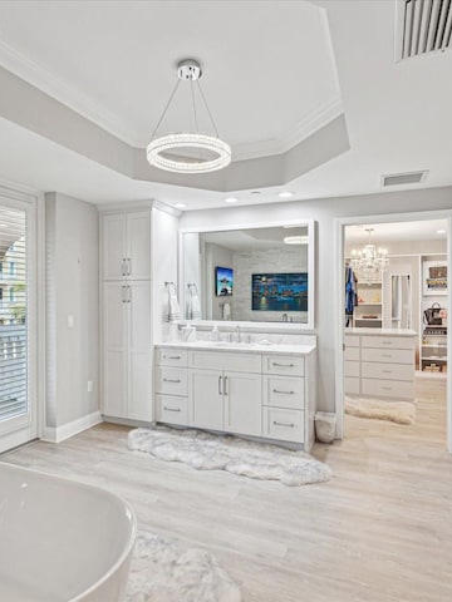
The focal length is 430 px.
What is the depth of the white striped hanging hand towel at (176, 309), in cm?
461.3
